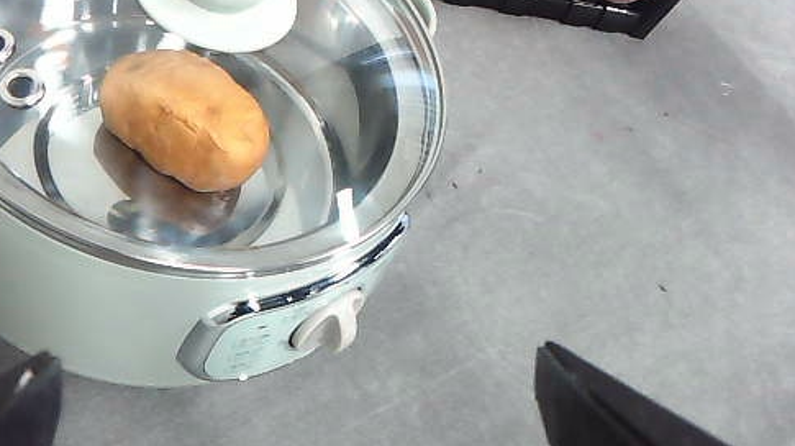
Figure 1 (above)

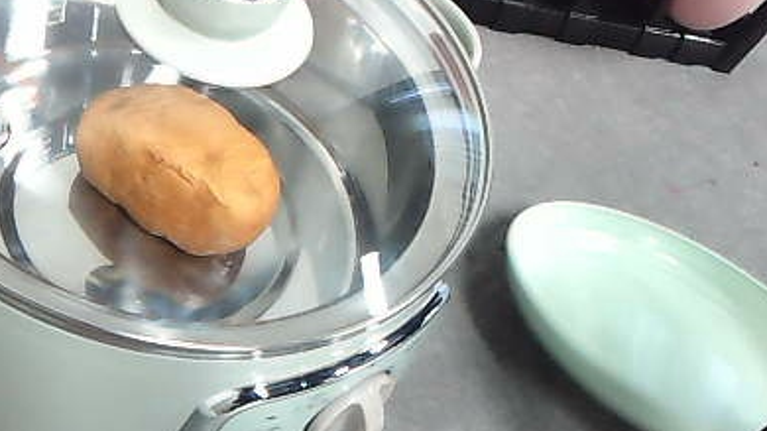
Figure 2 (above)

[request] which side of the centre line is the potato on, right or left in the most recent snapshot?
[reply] left
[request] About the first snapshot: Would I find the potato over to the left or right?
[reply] left
